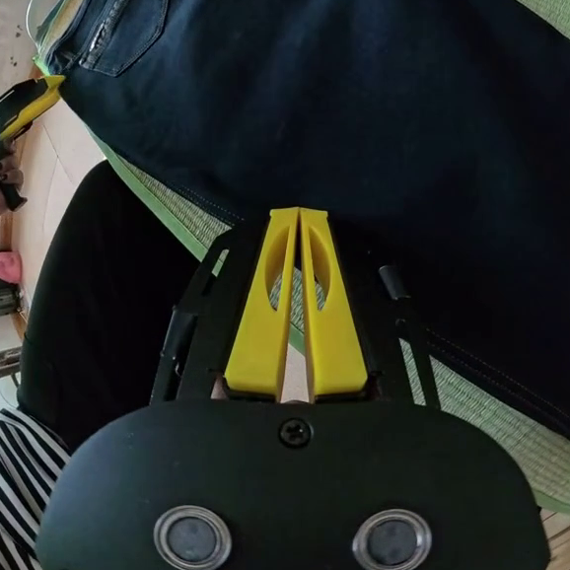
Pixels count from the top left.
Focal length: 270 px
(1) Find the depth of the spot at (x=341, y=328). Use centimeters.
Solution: 7.7
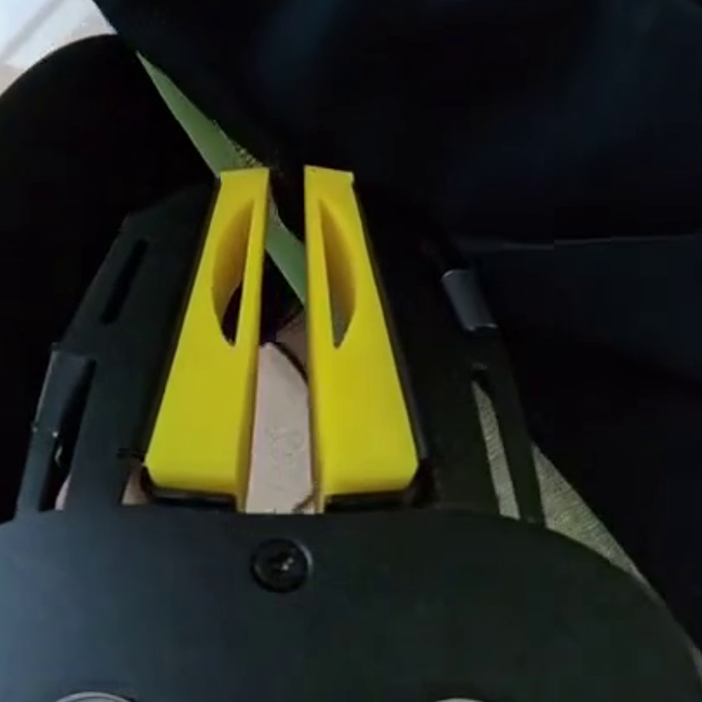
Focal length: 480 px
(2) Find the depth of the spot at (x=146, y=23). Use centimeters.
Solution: 16.8
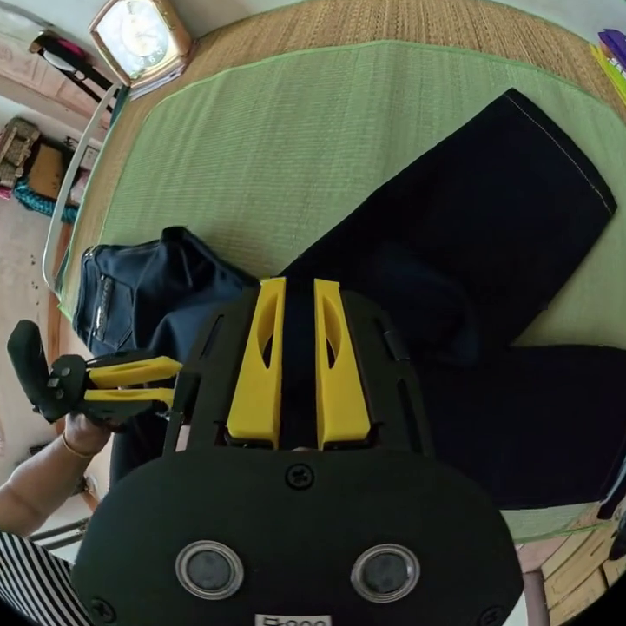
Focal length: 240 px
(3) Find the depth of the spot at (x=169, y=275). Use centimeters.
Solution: 38.1
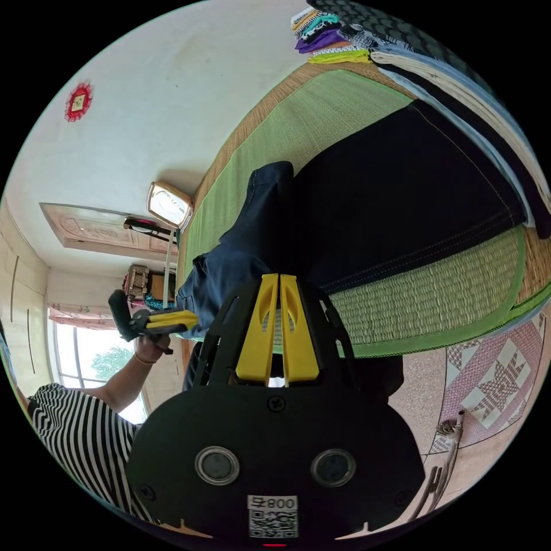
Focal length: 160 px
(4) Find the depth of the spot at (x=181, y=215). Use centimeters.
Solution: 125.3
